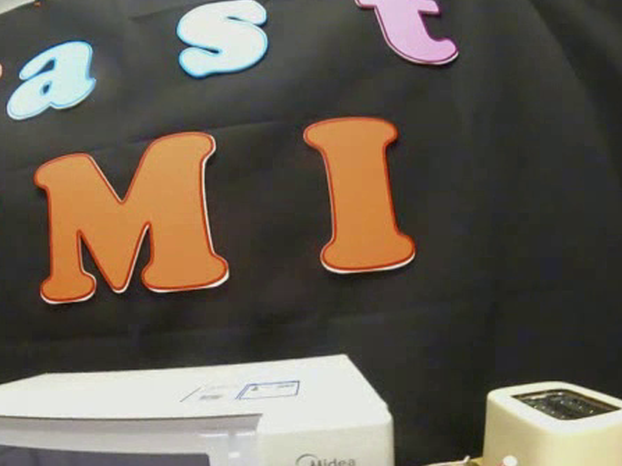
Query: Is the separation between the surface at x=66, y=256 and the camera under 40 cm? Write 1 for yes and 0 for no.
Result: 0
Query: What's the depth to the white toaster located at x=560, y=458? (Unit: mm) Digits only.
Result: 316
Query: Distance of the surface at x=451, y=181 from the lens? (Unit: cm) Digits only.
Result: 74.6
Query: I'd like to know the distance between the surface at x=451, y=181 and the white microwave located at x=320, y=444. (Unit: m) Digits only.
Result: 0.626
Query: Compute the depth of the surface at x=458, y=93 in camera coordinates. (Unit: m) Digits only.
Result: 0.790
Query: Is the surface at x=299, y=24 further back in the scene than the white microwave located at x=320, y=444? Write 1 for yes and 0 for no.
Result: 1
